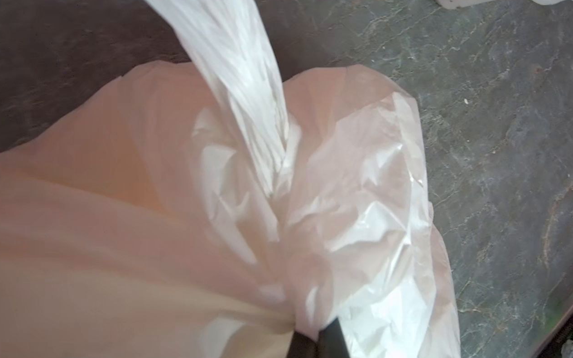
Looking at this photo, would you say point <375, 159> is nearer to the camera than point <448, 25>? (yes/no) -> Yes
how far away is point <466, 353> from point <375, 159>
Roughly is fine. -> 32 cm
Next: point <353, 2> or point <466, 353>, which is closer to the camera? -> Point <353, 2>
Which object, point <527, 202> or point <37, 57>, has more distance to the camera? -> Point <527, 202>
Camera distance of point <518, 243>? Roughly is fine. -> 34 cm
